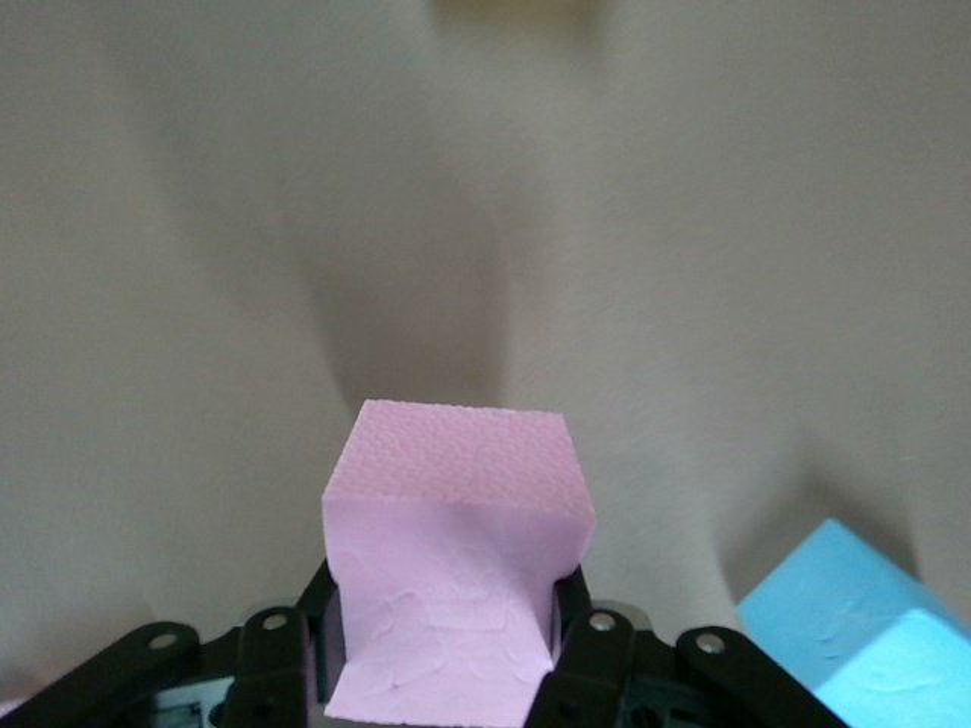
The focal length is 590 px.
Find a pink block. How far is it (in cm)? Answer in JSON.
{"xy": [460, 511], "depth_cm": 12.4}
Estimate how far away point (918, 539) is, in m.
0.26
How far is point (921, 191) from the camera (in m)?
0.22
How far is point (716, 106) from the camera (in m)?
0.21
